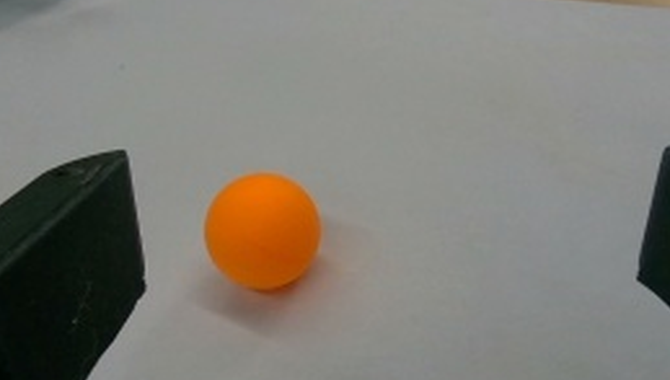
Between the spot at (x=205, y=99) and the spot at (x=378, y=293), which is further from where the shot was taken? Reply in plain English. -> Of the spot at (x=378, y=293) and the spot at (x=205, y=99), the one farther from the camera is the spot at (x=205, y=99).
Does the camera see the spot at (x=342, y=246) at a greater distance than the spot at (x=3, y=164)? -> No
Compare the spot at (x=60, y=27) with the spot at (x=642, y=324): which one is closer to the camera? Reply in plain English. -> The spot at (x=60, y=27) and the spot at (x=642, y=324) differ in depth, and the closer of them is the spot at (x=642, y=324).
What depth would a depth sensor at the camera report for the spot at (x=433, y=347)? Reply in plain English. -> From the viewpoint of this photo, the spot at (x=433, y=347) is 17.4 cm away.
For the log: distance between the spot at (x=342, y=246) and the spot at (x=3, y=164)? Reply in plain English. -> The distance from the spot at (x=342, y=246) to the spot at (x=3, y=164) is 18.4 cm.
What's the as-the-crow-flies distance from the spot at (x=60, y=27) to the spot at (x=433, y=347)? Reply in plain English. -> The distance from the spot at (x=60, y=27) to the spot at (x=433, y=347) is 40.0 cm.
